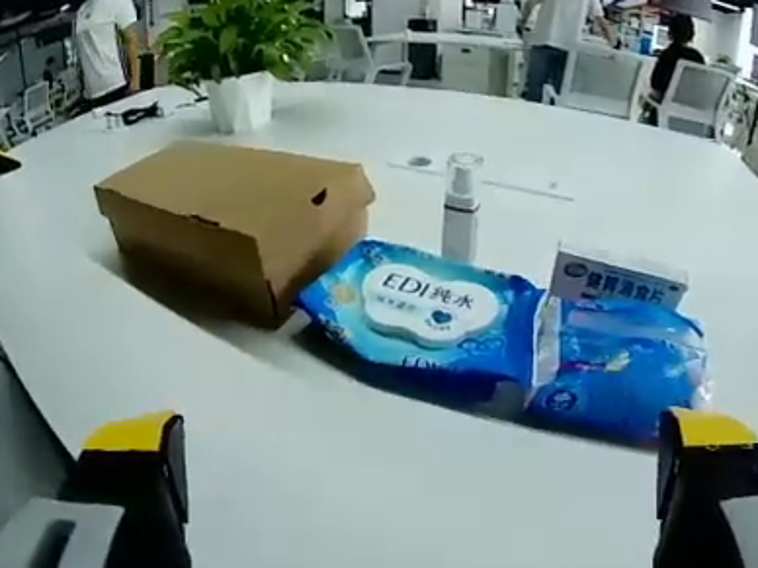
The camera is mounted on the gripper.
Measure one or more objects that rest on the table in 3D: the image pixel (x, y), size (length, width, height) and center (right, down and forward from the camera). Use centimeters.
1. blue wet wipes pack: [463, 330], [17.7, 11.1, 3.8], [3.7, 3.1, 32.1] cm

